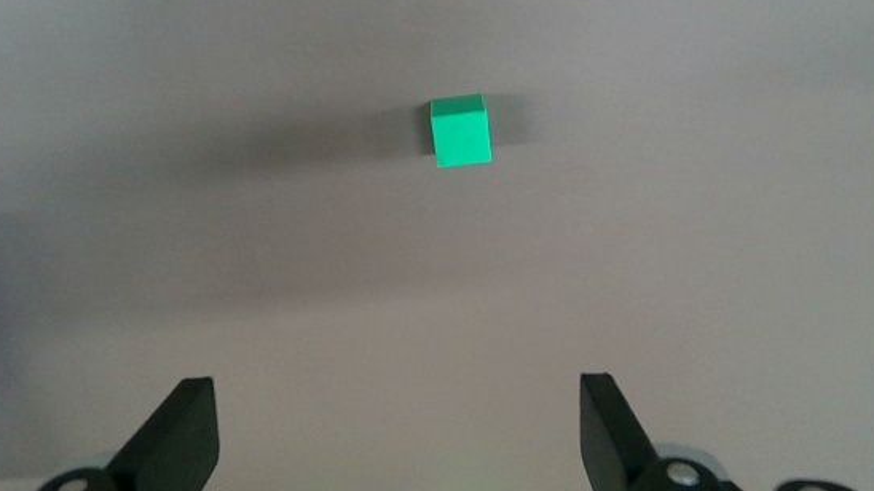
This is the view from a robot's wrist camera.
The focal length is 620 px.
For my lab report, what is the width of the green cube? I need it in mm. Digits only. 35
